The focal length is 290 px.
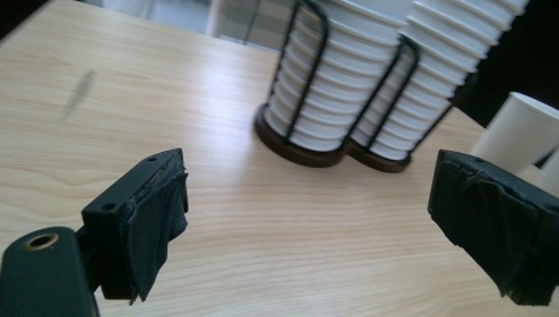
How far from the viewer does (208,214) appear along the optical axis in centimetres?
19.6

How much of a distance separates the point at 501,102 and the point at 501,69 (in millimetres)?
149

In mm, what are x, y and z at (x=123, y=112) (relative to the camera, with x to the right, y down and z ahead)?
(-136, -40, 248)

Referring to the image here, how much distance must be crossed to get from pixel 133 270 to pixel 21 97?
23.9 cm

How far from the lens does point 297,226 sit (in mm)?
215

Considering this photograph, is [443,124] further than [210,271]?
Yes

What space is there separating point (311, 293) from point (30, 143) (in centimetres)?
21.0

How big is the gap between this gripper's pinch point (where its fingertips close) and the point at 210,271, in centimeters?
9.7

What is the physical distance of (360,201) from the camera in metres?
0.266

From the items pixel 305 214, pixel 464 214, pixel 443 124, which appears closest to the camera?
pixel 464 214

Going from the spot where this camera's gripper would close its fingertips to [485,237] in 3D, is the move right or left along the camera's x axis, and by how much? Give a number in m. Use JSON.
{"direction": "right", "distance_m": 0.046}

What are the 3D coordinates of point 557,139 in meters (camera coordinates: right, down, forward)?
(0.352, -0.024, 0.361)

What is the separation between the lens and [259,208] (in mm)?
216

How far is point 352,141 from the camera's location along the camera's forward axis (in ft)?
1.065

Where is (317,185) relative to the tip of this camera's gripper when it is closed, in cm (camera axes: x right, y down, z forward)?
(2.5, 2.3, 15.1)

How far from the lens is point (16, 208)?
0.156 m

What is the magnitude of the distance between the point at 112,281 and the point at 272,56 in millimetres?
494

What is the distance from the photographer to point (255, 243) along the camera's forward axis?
19.1 cm

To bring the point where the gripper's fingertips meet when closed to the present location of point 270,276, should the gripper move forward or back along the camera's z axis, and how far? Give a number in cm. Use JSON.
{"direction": "forward", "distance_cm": 6.4}

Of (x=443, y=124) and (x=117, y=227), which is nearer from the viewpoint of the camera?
(x=117, y=227)

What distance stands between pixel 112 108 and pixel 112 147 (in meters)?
0.052

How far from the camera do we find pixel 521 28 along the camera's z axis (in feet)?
3.903

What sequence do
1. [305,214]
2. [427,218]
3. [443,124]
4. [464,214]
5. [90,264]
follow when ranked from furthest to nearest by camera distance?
[443,124] > [427,218] > [305,214] > [464,214] > [90,264]

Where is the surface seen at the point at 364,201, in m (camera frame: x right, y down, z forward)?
(0.080, 0.040, 0.269)

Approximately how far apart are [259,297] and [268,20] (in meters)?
1.626

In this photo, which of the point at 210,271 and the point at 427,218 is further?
the point at 427,218

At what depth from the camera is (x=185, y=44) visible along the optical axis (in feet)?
1.368
